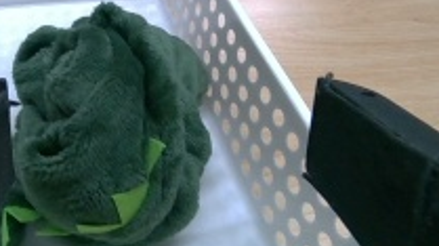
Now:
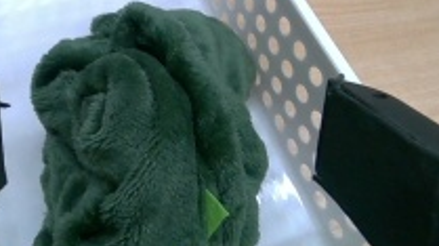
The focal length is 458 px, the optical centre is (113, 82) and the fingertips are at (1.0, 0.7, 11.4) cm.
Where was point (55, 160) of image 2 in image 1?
[26, 119]
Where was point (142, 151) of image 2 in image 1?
[98, 85]
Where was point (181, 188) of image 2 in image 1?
[128, 121]
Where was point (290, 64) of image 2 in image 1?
[244, 87]
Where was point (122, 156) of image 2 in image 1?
[82, 89]
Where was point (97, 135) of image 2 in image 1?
[64, 70]
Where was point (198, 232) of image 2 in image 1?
[139, 161]
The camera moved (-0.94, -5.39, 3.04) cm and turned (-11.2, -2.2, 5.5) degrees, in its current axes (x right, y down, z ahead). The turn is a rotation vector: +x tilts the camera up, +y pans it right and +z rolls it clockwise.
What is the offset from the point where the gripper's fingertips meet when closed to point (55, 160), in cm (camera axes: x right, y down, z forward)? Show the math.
In image 1: (26, 119)
Lens distortion: small
Corrected for the turn = (26, 119) rotated by (11.2, 2.2, -5.5) degrees = (44, 37)
Disparity in y = 37 - 160 = -123 px
Pixels from centre = 37 - 82 = -45 px
Depth = (focal length * move down - pixels from centre * move ahead) / disparity = (458 * (-5.39) - (-45) * 3.04) / (-123) = (-2468.62 - (-136.8)) / (-123) = -2331.82 / (-123) = 19.0 cm
Right of the camera = (x - centre x) * depth / focal length = (55 - 113) * 19.0 / 458 = -2.4 cm
Down from the camera = (y - centre y) * depth / focal length = (160 - 82) * 19.0 / 458 = 3.2 cm
From the fingertips = (right, down, depth) - fingertips = (-2.4, 3.2, 19.0) - (1.0, 0.7, 11.4) = (-3.4, 2.5, 7.6) cm
Would closing now pinch that exact spot? no
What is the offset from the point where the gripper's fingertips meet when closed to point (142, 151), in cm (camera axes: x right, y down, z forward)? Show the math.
In image 1: (98, 85)
Lens distortion: small
Corrected for the turn = (98, 85) rotated by (11.2, 2.2, -5.5) degrees = (112, -5)
Disparity in y = -5 - 151 = -156 px
Pixels from centre = -5 - 82 = -87 px
Depth = (focal length * move down - pixels from centre * move ahead) / disparity = (458 * (-5.39) - (-87) * 3.04) / (-156) = (-2468.62 - (-264.48)) / (-156) = -2204.14 / (-156) = 14.1 cm
Right of the camera = (x - centre x) * depth / focal length = (142 - 113) * 14.1 / 458 = 0.9 cm
Down from the camera = (y - centre y) * depth / focal length = (151 - 82) * 14.1 / 458 = 2.1 cm
From the fingertips = (right, down, depth) - fingertips = (0.9, 2.1, 14.1) - (1.0, 0.7, 11.4) = (-0.1, 1.4, 2.7) cm
Would closing now pinch that exact spot? no
